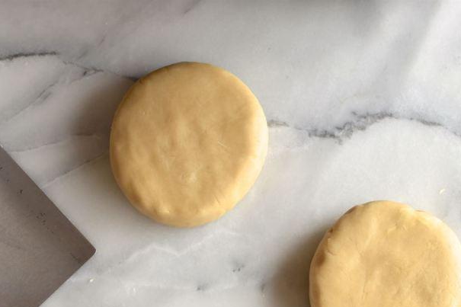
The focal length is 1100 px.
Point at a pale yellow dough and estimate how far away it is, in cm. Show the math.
Location: (188, 143)
Endpoints: (150, 216), (225, 70)
Apparent span = sqrt((225 - 150)^2 + (216 - 70)^2) = 164 px
Actual span ≈ 11.5 cm
Depth = focal length * actual span / apparent span = 1100 * 11.5 / 164 = 77.1 cm
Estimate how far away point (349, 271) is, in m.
0.764
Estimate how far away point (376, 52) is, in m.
0.804
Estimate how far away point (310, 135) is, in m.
0.800
